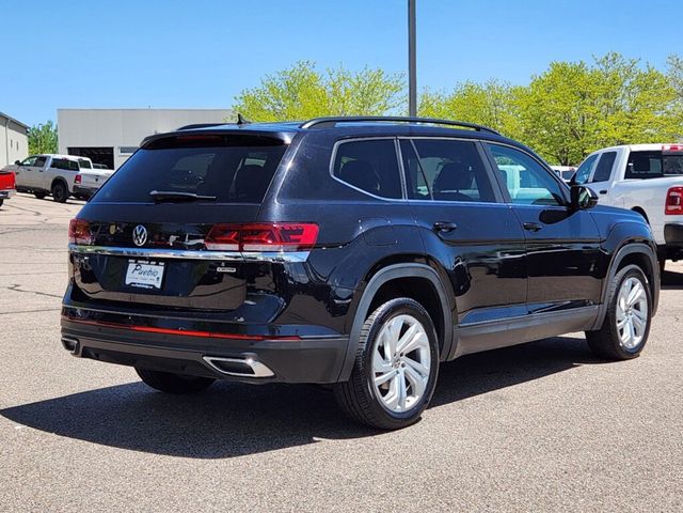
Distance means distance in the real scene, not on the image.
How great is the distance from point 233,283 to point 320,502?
1.27 meters

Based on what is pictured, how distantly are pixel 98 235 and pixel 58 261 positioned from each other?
11229mm

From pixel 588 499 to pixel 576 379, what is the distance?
2.76 m

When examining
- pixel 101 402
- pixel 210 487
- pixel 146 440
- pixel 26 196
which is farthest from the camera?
pixel 26 196

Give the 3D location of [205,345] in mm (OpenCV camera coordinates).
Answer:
(-717, 469, 4715)

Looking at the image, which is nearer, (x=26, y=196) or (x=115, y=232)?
(x=115, y=232)

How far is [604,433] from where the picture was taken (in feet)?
17.1

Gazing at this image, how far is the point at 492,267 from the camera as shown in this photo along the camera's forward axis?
5945mm

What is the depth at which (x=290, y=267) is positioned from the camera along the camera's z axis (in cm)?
467

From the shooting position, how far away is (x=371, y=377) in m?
5.08

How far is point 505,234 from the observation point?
20.0ft

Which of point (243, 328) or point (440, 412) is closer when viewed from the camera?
point (243, 328)

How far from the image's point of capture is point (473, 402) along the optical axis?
238 inches

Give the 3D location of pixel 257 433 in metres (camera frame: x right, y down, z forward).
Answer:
(-0.49, 1.04, 5.25)

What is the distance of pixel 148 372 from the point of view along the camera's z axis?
20.1 feet

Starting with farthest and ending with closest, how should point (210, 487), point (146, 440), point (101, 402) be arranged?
point (101, 402), point (146, 440), point (210, 487)

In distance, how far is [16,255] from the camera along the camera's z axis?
1669 cm

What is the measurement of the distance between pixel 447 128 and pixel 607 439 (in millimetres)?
2403

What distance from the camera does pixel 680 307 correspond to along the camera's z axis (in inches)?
431

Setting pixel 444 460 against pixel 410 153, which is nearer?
pixel 444 460

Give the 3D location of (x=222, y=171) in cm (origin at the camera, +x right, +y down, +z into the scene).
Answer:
(-68, -48, 508)

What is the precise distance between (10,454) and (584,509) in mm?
2964

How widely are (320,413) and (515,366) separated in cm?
228
